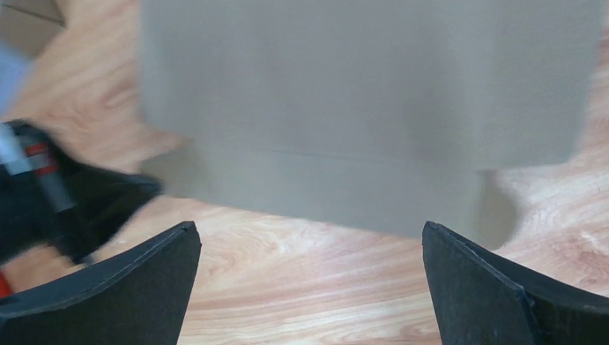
### How far is the surface at (459, 244) from where the picture was taken? Round it.
0.11 m

### How far is the surface at (285, 299) from where the picture was taken? Round it.
0.35 m

### How far is the surface at (380, 295) from where the picture was taken? Round it.
0.32 m

### How far is the surface at (110, 130) from where the picture was taken? Round it.
0.41 m

### How far is the surface at (271, 293) from where the picture was taken? Round it.
0.36 m

### How far is the surface at (505, 341) from where the picture was taken? Round it.
0.08 m

### Depth estimate for the surface at (174, 183), please. Round it.
0.38 m

